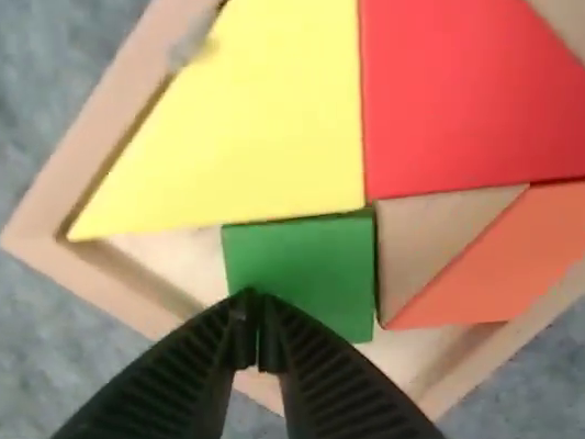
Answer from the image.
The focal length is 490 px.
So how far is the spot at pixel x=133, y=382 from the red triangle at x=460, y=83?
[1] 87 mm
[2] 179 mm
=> 1
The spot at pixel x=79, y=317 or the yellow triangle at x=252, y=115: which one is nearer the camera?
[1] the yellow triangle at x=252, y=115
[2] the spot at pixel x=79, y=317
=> 1
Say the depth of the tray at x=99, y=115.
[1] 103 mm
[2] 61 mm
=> 1
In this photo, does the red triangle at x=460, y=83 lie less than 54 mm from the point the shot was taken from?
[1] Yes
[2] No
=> 2
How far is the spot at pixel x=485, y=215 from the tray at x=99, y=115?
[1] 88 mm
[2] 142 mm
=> 1
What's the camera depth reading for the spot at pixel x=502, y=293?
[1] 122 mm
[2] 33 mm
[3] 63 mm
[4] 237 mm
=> 1
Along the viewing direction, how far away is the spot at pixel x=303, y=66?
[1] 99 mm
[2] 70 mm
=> 1
